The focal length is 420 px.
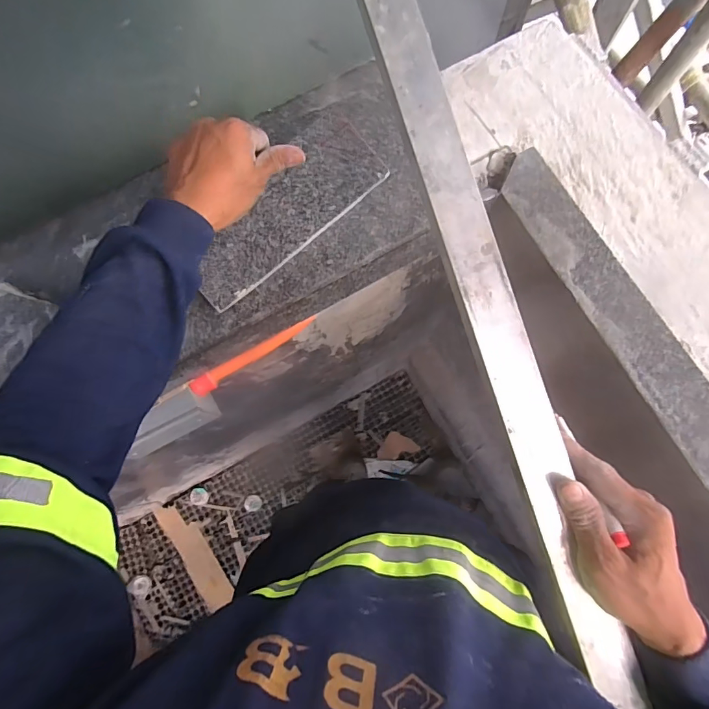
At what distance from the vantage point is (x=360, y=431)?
57.62 inches

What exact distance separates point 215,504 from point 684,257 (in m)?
1.455

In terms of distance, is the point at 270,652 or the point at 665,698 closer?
the point at 270,652

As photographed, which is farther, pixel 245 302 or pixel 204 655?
pixel 245 302

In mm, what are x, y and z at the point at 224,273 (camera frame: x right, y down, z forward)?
(-124, -78, 405)

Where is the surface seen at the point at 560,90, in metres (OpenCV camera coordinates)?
(0.233, -0.298, 0.476)

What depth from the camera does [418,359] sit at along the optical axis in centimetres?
123.5

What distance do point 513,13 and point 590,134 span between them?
458 mm

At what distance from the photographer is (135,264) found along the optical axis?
1.043ft

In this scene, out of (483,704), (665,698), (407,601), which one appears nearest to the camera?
(483,704)

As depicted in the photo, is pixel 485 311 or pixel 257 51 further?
pixel 257 51

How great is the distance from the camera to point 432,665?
0.703 feet

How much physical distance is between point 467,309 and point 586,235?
7.76 inches

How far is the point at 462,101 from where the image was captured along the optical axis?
0.484 metres

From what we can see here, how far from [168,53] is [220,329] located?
1.325 feet

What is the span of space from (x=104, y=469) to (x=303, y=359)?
0.428 metres

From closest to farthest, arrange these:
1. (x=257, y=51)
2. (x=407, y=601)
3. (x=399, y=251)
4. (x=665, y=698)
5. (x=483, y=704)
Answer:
(x=483, y=704)
(x=407, y=601)
(x=665, y=698)
(x=399, y=251)
(x=257, y=51)

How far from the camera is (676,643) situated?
0.283m

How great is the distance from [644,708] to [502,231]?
16.54 inches

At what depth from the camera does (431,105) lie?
0.317 m

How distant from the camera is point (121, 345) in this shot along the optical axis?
31.2 centimetres

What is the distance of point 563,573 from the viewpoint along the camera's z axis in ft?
1.049

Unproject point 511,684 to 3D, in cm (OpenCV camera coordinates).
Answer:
(8.4, 17.8, 22.9)
